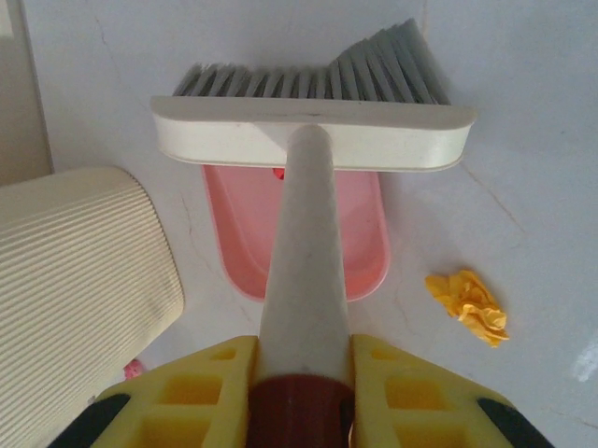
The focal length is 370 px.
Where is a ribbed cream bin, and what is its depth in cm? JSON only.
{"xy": [90, 287], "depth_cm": 31.6}
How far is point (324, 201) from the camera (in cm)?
12.1
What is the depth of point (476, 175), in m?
0.218
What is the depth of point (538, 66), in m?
0.184
